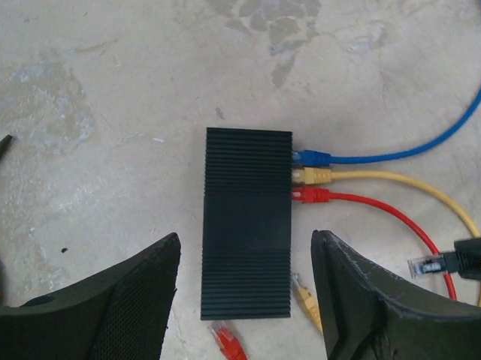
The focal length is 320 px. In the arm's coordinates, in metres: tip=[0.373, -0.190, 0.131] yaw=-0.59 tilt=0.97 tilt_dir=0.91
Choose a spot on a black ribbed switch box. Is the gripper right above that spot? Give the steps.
Black ribbed switch box: pixel (248, 154)
Going straight down, the gripper lands at: (242, 231)
Gap right in the picture ≈ 0.003 m
Gap up in the picture ≈ 0.056 m
Picture right, in the arm's axes = (cos(yaw), sin(yaw)) = (cos(-0.59), sin(-0.59)) = (0.831, -0.556)
Picture up, in the arm's axes = (-sin(yaw), cos(yaw)) = (0.556, 0.831)
Move = gap right × picture right + gap up × picture up = 0.003 × (0.831, -0.556) + 0.056 × (0.556, 0.831) = (0.034, 0.045) m
Goal = tip + move = (0.373, -0.190) + (0.034, 0.045) = (0.407, -0.145) m
Length of the move = √(0.034² + 0.045²) = 0.056 m
Lined up (within 0.02 m)? 0.056 ≥ 0.02, so no
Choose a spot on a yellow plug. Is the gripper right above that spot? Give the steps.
Yellow plug: pixel (308, 175)
Going straight down, the gripper lands at: (242, 231)
Gap right in the picture ≈ 0.052 m
Gap up in the picture ≈ 0.043 m
Picture right, in the arm's axes = (cos(yaw), sin(yaw)) = (cos(-0.59), sin(-0.59)) = (0.831, -0.556)
Picture up, in the arm's axes = (-sin(yaw), cos(yaw)) = (0.556, 0.831)
Move = gap right × picture right + gap up × picture up = 0.052 × (0.831, -0.556) + 0.043 × (0.556, 0.831) = (0.067, 0.007) m
Goal = tip + move = (0.373, -0.190) + (0.067, 0.007) = (0.440, -0.183) m
Length of the move = √(0.067² + 0.007²) = 0.067 m
Lined up (within 0.02 m)? 0.067 ≥ 0.02, so no
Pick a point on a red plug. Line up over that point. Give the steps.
Red plug: pixel (228, 343)
Going straight down, the gripper lands at: (242, 231)
Gap right in the picture ≈ -0.008 m
Gap up in the picture ≈ -0.085 m
Picture right, in the arm's axes = (cos(yaw), sin(yaw)) = (cos(-0.59), sin(-0.59)) = (0.831, -0.556)
Picture up, in the arm's axes = (-sin(yaw), cos(yaw)) = (0.556, 0.831)
Move = gap right × picture right + gap up × picture up = -0.008 × (0.831, -0.556) + (-0.085) × (0.556, 0.831) = (-0.054, -0.066) m
Goal = tip + move = (0.373, -0.190) + (-0.054, -0.066) = (0.319, -0.256) m
Length of the move = √((-0.054)² + (-0.066)²) = 0.085 m
Lined up before the move (within 0.02 m)? 0.085 ≥ 0.02, so no
